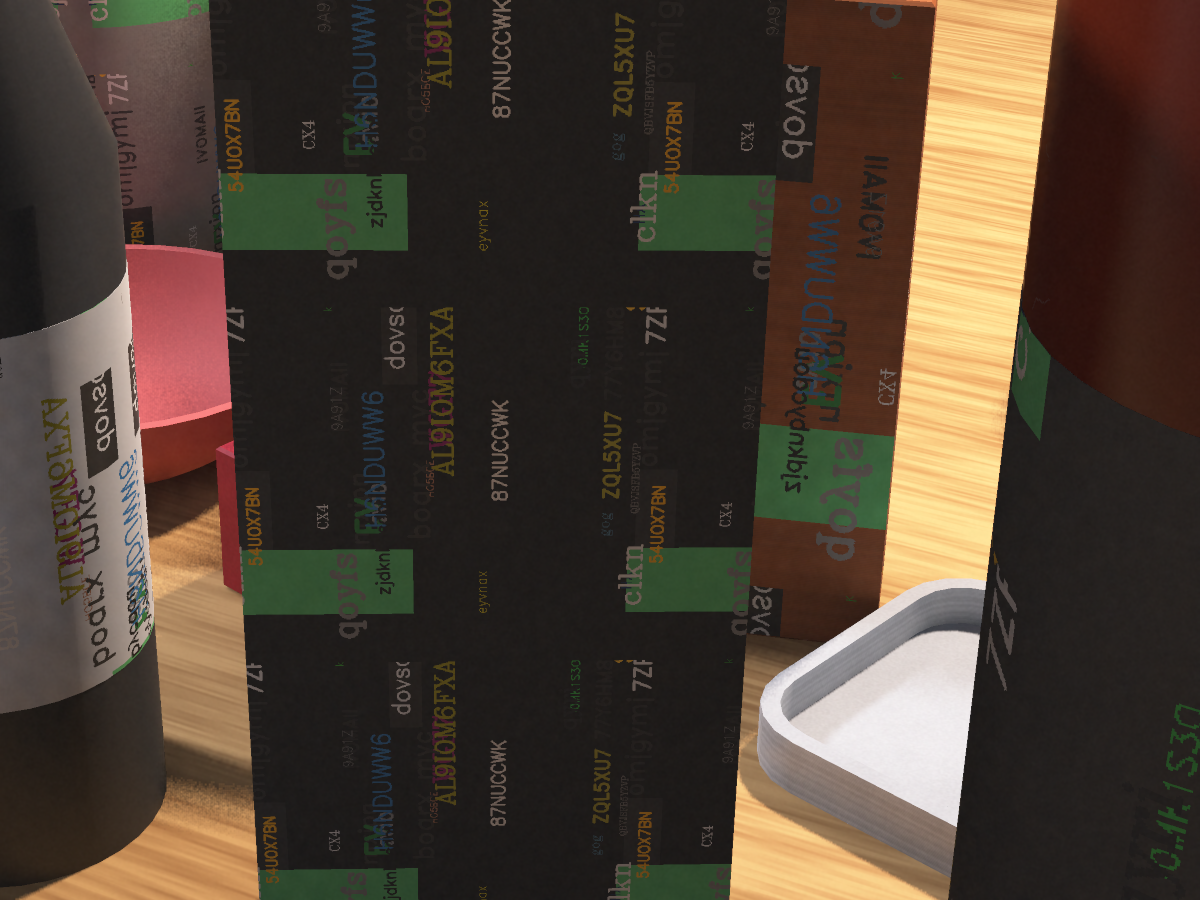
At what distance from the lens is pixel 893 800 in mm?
462

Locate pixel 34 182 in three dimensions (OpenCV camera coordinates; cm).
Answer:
(-9.4, -4.5, 39.1)

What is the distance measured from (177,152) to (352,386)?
0.343 meters

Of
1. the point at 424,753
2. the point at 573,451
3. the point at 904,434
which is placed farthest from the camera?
the point at 904,434

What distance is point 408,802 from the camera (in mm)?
354

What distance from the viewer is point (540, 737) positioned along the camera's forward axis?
0.350m

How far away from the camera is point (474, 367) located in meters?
0.320

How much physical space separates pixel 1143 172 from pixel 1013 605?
0.072m

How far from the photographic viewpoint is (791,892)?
17.88 inches

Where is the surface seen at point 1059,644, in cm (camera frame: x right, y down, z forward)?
(6.3, 2.6, 32.0)

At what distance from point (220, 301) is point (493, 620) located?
315 mm

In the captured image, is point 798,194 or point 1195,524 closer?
point 1195,524

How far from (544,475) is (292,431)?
3.5 centimetres

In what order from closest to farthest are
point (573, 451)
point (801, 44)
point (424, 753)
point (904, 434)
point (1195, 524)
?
point (1195, 524) → point (573, 451) → point (424, 753) → point (801, 44) → point (904, 434)

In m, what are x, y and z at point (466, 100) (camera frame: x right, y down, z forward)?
(-0.017, -0.045, 0.302)

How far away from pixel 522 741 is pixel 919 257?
40.4 centimetres

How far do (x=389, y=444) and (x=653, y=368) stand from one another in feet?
0.125

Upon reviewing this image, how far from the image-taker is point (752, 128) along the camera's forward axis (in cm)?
30.6

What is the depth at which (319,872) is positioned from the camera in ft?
1.181

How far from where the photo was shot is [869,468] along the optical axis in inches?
20.03

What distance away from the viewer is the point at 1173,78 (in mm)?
277

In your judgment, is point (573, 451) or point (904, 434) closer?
point (573, 451)
